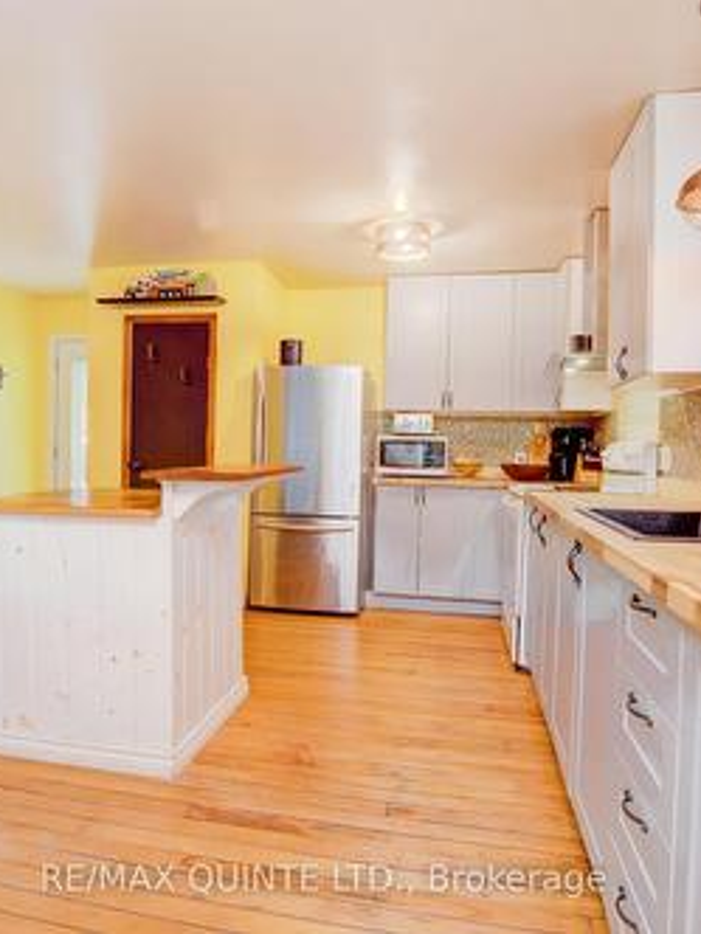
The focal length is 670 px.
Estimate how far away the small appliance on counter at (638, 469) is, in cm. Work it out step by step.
Endpoints: (601, 466), (668, 466)
True span ≈ 31.7 cm
Span in pixels = 668 − 601 = 67 px
Distance = focal length × true span ÷ span in pixels = 670 × 31.7 ÷ 67 = 317.0 cm
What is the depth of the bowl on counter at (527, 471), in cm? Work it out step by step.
Endpoints: (501, 470), (548, 472)
True span ≈ 30.2 cm
Span in pixels = √((548 − 501)² + (472 − 470)²) = 47 px
Distance = focal length × true span ÷ span in pixels = 670 × 30.2 ÷ 47 = 430.5 cm
